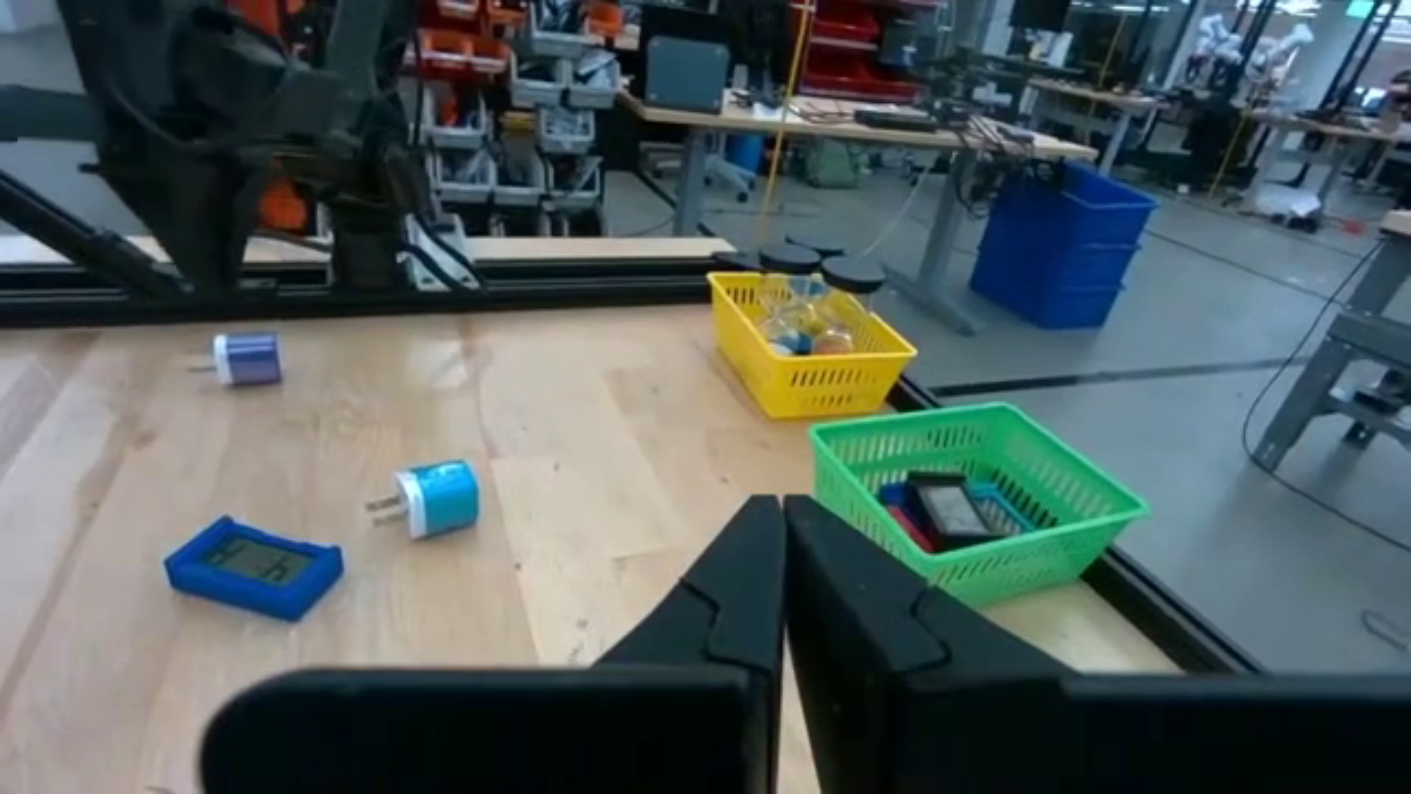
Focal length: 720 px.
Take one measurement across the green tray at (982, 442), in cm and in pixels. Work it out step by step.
Physical size ~ 14.1 cm
Edge pixels: (866, 418), (1080, 573)
Apparent size = sqrt((1080 - 866)**2 + (573 - 418)**2) = 264 px
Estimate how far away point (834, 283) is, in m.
0.50
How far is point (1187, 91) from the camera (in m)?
4.81
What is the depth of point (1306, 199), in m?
4.69
